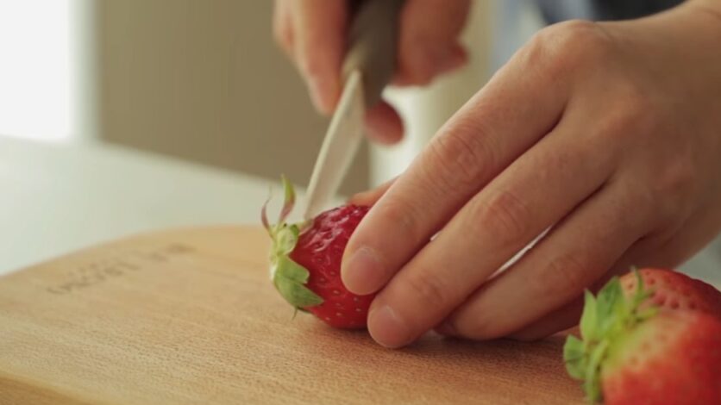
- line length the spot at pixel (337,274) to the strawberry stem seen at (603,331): 9.1 cm.
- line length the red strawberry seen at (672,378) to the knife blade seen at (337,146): 15.0 cm.
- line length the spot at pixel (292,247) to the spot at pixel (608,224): 7.9 cm.
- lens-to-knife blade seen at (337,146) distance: 49.0 cm.
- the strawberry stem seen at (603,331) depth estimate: 38.0 cm.
